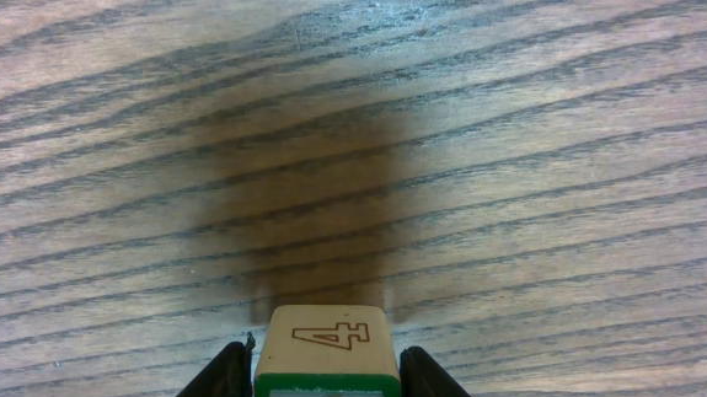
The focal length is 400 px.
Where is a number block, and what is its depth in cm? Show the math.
Position in the image: (327, 375)
Opposite edges: (256, 373), (397, 373)
Size in the image = 397 − 256 = 141 px
True size ≈ 2.7 cm
Distance = focal length × true size / size in the image = 400 × 2.7 / 141 = 7.7 cm
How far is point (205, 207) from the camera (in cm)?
10.1
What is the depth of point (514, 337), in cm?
11.0
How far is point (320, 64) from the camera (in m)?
0.09
